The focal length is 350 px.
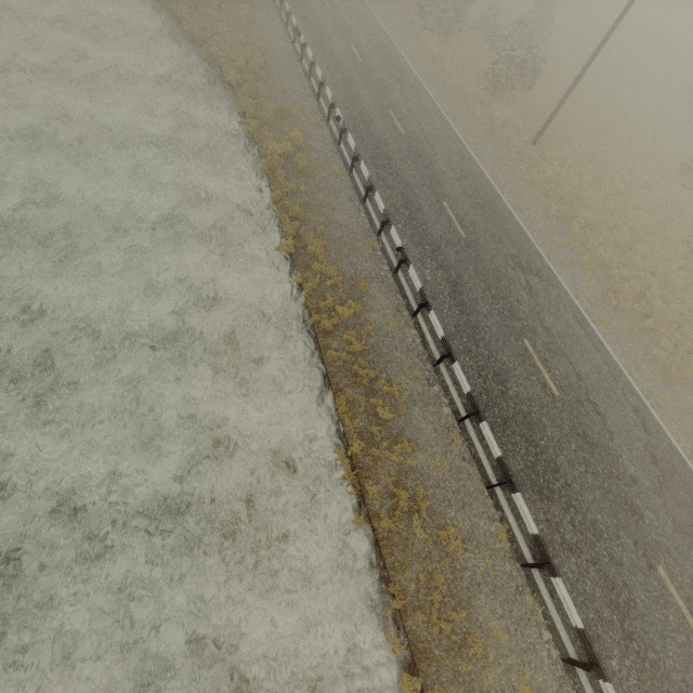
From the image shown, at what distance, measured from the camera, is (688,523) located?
10.5 m

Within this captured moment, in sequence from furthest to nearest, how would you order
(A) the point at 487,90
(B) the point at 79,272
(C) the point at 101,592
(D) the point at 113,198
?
(A) the point at 487,90
(D) the point at 113,198
(B) the point at 79,272
(C) the point at 101,592

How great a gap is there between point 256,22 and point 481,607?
102 feet

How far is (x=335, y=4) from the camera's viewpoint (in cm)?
2478

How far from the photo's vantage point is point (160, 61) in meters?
18.4

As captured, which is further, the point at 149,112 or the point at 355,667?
the point at 149,112

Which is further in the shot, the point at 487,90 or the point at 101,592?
the point at 487,90

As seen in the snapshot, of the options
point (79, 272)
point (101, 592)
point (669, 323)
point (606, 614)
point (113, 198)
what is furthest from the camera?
point (669, 323)

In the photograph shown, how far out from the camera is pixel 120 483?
29.2ft

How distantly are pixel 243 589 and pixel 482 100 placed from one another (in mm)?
28481

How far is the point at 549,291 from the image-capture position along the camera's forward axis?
14.4 metres

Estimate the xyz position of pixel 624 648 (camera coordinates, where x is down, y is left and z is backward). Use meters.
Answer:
(7.43, -6.84, -8.54)

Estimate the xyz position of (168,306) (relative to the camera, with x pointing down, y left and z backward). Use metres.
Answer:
(-1.33, 5.98, -11.63)

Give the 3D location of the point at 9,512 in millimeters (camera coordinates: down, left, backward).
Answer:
(3942, 8000, -8219)

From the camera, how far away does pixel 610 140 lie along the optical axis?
2280 cm

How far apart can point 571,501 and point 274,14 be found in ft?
103

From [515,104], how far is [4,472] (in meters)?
30.8

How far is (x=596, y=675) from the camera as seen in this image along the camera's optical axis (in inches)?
307

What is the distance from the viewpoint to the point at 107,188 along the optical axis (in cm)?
1367

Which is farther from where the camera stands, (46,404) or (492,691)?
(46,404)

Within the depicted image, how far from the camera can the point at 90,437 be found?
366 inches

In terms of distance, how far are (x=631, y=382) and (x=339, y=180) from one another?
1436cm

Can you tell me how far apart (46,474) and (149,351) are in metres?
3.97
